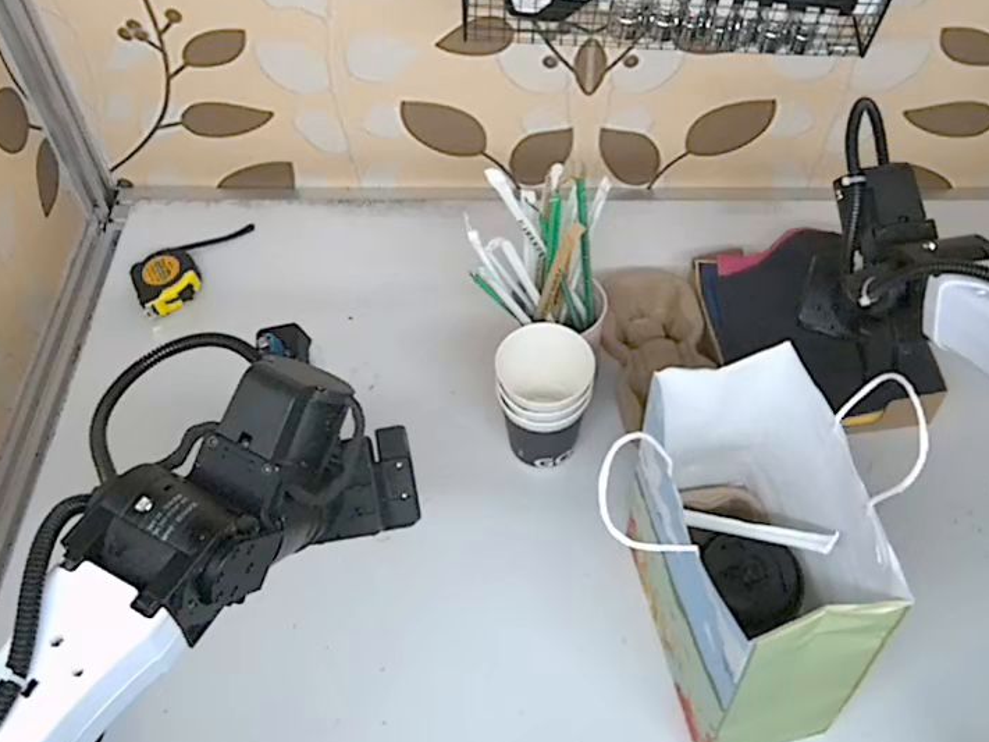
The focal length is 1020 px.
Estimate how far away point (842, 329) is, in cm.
90.6
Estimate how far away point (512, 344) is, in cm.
91.8
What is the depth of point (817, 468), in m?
0.76
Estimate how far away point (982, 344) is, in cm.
65.9
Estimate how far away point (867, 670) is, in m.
0.73
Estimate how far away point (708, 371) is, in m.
0.75
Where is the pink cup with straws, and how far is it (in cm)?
(554, 277), 93.1 cm
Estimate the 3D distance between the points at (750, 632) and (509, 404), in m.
0.33
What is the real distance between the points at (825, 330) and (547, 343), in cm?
24.7
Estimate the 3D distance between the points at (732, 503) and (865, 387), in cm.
24.6
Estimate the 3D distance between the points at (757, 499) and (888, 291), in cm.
24.9
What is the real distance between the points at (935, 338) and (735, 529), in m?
0.21
